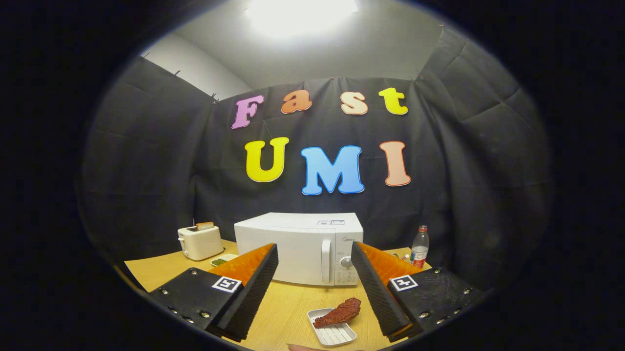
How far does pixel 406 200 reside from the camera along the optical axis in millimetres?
791

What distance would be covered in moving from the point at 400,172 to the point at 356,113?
510 millimetres

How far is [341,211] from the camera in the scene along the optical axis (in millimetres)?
846

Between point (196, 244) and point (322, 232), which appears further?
point (196, 244)

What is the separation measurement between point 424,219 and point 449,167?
37.2cm

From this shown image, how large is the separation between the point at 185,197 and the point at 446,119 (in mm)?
1846

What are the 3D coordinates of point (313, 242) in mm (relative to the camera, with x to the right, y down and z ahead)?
(-12, 191, 412)

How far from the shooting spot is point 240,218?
919 mm

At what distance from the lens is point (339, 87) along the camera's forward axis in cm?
100.3

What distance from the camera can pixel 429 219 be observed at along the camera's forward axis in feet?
2.374

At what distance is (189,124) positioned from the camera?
0.896 meters

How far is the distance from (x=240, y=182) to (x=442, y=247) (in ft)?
4.430

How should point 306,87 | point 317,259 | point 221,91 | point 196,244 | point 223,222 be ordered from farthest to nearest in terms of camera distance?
point 221,91
point 306,87
point 223,222
point 196,244
point 317,259

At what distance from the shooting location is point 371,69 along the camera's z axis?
177.3 centimetres

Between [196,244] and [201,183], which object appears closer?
[196,244]

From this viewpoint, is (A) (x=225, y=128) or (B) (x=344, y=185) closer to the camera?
(B) (x=344, y=185)

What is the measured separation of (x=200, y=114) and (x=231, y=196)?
0.899 m

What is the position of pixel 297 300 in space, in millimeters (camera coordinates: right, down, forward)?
(-60, 405, 346)

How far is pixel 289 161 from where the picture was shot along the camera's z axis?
0.939m

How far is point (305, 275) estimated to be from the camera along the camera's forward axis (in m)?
0.416

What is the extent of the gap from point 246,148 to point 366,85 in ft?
3.440

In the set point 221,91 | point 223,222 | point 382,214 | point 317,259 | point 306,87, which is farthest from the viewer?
point 221,91

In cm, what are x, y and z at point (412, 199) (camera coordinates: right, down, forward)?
(53.7, 11.3, 78.6)
